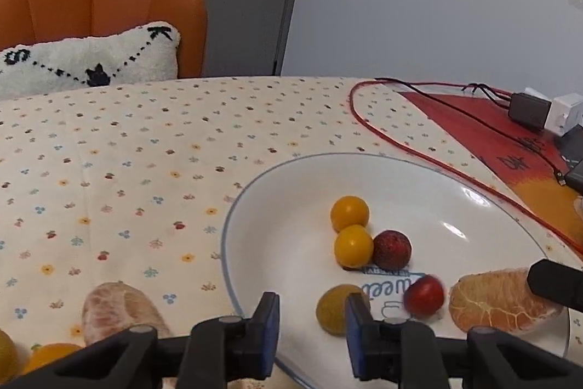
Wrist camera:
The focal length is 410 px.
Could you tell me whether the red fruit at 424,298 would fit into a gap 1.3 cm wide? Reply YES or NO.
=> NO
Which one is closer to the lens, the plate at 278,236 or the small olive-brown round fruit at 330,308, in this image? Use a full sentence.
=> Of the plate at 278,236 and the small olive-brown round fruit at 330,308, nearest the camera position is the small olive-brown round fruit.
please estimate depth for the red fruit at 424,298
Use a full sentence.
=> The red fruit at 424,298 has a depth from the camera of 21.4 cm.
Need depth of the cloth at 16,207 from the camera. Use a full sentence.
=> The cloth at 16,207 appears at a camera distance of 23.2 cm.
